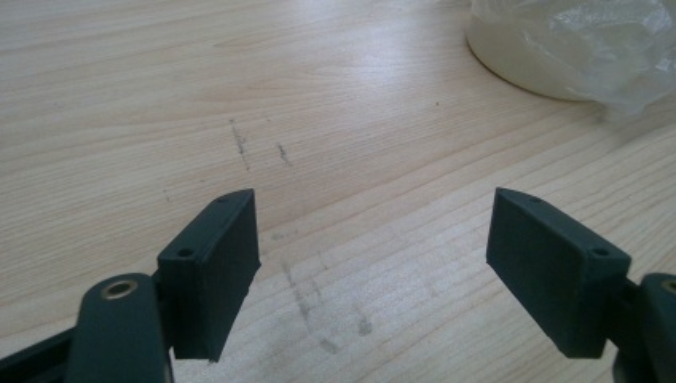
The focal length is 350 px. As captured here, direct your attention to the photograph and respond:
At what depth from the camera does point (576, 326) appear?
0.234 ft

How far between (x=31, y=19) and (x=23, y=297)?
23.3 cm

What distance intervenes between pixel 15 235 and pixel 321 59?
201mm

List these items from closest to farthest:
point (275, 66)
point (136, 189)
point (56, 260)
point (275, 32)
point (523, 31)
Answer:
point (56, 260), point (136, 189), point (523, 31), point (275, 66), point (275, 32)

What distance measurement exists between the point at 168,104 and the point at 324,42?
0.400ft

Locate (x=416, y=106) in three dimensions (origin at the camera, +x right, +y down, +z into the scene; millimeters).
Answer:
(51, -56, 225)

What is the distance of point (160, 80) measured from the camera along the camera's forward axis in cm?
22.9

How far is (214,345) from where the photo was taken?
0.234 feet

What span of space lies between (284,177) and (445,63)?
15.5 cm

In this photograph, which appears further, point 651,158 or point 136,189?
point 651,158

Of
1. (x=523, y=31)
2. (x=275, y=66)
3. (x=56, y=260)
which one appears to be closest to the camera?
(x=56, y=260)

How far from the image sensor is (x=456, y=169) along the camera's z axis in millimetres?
196

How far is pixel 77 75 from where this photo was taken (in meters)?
0.23

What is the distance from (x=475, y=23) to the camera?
24.8 centimetres

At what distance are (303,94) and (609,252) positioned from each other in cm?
19.1

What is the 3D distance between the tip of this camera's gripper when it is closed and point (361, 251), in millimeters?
55

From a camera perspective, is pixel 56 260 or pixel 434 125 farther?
pixel 434 125

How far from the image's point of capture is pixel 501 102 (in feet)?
0.76

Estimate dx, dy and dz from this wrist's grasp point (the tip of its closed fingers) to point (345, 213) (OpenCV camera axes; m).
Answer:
(-0.006, 0.003, 0.062)

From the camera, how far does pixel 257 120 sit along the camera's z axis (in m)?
0.21

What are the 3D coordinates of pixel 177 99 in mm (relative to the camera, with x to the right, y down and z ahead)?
(-102, -58, 219)

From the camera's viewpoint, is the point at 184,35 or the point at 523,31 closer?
the point at 523,31

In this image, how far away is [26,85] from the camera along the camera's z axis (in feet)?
0.72

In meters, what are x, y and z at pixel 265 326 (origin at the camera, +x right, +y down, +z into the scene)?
(-0.030, 0.055, 0.142)

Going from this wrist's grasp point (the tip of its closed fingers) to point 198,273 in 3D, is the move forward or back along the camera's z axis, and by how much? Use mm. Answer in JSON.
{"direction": "back", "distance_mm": 48}

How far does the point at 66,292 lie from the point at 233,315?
11.2 centimetres

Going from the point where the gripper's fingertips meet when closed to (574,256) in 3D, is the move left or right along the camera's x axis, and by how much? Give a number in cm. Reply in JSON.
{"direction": "right", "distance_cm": 3.9}
